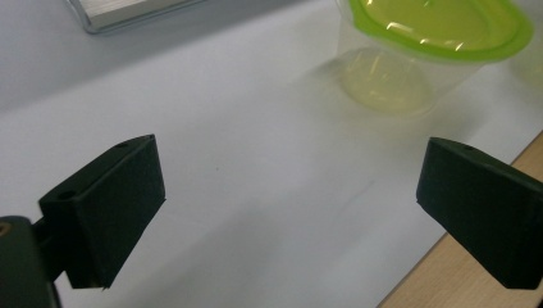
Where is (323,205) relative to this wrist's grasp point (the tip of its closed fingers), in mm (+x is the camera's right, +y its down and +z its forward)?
(19, 27, 42)

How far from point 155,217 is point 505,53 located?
0.20 meters

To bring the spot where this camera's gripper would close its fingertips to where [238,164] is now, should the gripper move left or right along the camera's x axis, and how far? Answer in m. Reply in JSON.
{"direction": "left", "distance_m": 0.029}

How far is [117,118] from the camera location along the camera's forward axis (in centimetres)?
16.9

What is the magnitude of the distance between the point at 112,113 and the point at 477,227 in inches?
7.35

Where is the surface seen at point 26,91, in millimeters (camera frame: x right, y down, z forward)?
(-154, -39, 173)

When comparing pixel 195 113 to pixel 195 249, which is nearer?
pixel 195 249

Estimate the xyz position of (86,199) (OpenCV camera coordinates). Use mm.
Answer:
(-41, 10, 61)

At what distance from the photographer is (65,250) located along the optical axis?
0.203ft

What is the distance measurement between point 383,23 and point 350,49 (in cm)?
8.1

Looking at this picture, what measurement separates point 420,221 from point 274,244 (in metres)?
0.08

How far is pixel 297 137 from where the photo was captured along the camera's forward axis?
0.18 metres

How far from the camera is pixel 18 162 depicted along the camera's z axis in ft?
0.48

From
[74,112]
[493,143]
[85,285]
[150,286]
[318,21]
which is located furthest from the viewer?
[318,21]

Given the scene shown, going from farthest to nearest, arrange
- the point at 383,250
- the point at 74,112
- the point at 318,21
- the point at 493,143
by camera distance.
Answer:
the point at 318,21 → the point at 493,143 → the point at 74,112 → the point at 383,250

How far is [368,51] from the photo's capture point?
23.0cm

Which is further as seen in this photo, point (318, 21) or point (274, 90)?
point (318, 21)

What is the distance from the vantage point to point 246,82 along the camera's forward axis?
19.6 cm

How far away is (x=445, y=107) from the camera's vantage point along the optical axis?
0.21m

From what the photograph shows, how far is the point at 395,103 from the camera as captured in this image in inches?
7.98

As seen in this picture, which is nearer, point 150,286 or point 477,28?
point 150,286

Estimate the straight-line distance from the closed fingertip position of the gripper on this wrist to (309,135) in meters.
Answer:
0.07

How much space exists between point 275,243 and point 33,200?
123mm

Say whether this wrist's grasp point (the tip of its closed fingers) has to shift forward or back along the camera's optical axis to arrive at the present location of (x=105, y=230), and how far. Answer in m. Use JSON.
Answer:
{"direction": "back", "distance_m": 0.045}

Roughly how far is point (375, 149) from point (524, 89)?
15.9cm

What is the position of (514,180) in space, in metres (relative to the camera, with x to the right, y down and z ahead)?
(0.057, 0.006, 0.064)

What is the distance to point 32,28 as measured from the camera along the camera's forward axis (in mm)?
202
